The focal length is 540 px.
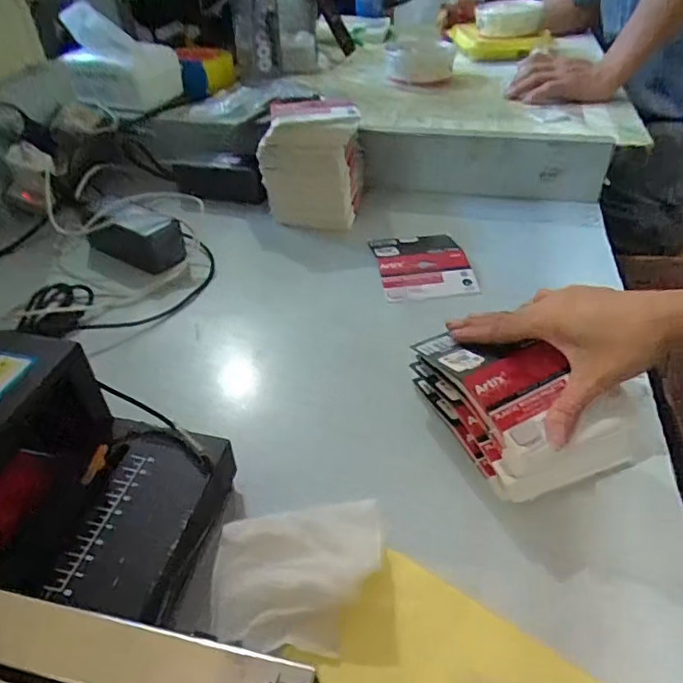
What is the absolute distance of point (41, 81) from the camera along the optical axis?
0.771m

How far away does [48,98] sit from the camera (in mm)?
787

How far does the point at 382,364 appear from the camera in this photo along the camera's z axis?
49.4 centimetres

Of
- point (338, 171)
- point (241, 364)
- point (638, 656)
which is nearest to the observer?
point (638, 656)

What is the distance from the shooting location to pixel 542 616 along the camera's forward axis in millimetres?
317

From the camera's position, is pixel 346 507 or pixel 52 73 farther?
pixel 52 73

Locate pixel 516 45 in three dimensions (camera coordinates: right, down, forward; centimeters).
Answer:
(32.3, -54.6, 99.2)

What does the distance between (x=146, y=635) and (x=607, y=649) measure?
0.826 ft

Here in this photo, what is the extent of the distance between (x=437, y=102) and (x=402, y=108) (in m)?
0.062

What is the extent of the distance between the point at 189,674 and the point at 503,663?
0.617 feet

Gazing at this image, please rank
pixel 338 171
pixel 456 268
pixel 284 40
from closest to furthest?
1. pixel 456 268
2. pixel 338 171
3. pixel 284 40

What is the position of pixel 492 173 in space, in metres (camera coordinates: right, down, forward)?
(0.199, -0.220, 0.706)

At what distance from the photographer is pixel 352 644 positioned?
1.005ft

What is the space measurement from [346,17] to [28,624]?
4.114 feet

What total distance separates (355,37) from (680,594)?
1.178m

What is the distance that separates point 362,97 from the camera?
900 mm

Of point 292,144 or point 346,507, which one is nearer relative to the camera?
point 346,507

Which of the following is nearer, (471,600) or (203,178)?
(471,600)

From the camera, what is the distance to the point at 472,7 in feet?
3.596

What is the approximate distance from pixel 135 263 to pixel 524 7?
0.840 m

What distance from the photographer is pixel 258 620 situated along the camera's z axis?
30.5 cm

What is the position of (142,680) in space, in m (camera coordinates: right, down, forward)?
(-0.073, 0.125, 0.198)

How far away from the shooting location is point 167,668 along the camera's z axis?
0.200 metres
